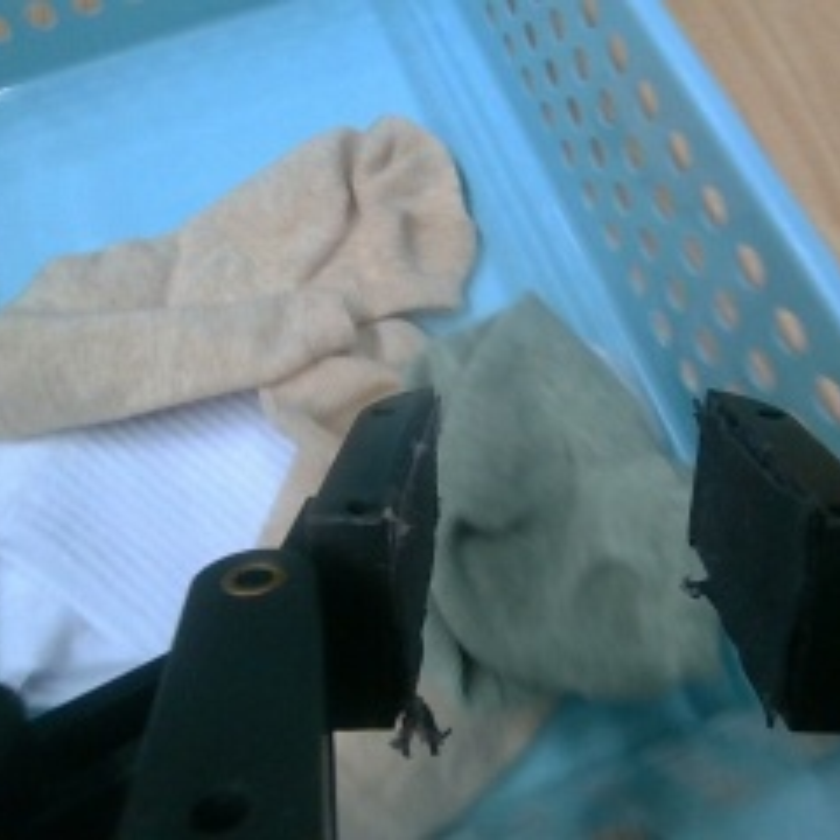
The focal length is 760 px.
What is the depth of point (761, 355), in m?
0.15
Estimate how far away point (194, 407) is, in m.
0.19
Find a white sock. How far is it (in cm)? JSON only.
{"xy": [117, 509], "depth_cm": 18.3}
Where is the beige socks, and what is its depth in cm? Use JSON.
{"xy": [260, 278], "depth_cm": 21.5}
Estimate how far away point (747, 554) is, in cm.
8.6
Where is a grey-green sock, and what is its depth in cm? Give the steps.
Location: (565, 509)
Edges: (507, 308), (597, 696)
Span in pixels = sqrt((597 - 507)^2 + (696 - 308)^2) = 398 px
Physical span ≈ 8.3 cm
Depth = focal length * physical span / span in pixels = 760 * 8.3 / 398 = 15.8 cm
